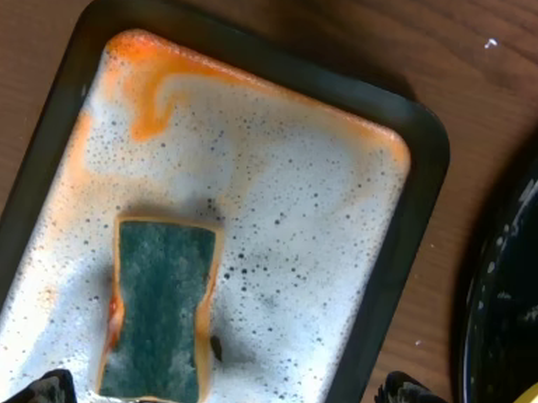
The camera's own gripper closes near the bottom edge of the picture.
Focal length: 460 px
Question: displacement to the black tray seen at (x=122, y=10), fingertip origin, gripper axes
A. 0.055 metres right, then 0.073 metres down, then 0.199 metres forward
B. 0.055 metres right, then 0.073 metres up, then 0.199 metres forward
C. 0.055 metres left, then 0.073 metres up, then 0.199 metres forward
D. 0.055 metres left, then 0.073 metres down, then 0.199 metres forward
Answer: C

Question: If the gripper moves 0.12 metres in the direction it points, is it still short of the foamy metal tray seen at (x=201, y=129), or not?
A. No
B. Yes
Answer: B

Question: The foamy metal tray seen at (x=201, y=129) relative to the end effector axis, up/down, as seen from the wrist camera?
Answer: 0.015 metres up

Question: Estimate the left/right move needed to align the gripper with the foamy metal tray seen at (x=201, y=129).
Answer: 0.014 metres left

